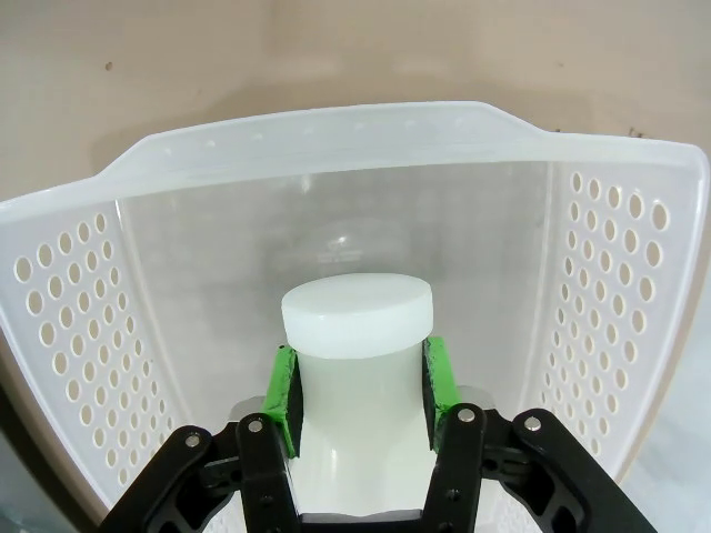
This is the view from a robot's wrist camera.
the spot at pixel (468, 305)–the basket at pixel (623, 277) distance: 73 mm
the spot at pixel (557, 235) depth value: 161 mm
nearer the camera, the spot at pixel (252, 482) or the basket at pixel (623, 277): the spot at pixel (252, 482)
the spot at pixel (468, 305) camera range: 177 mm
